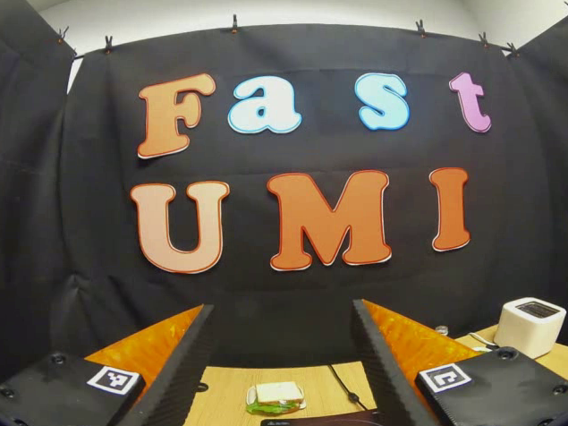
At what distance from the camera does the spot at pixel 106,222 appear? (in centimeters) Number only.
79.1
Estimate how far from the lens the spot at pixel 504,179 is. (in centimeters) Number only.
82.1
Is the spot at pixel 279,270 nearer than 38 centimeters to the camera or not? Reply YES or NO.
NO
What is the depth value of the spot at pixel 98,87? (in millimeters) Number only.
809
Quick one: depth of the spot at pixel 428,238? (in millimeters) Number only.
807
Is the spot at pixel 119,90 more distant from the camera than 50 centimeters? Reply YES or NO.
YES
